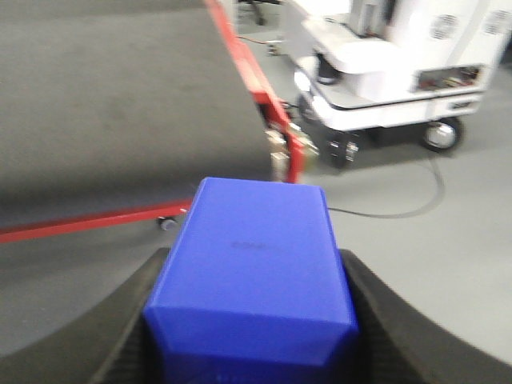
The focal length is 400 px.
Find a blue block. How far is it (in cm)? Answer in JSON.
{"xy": [250, 304], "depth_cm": 8.3}
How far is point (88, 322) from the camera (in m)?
0.08
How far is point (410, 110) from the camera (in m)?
1.71
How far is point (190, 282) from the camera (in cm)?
8.8
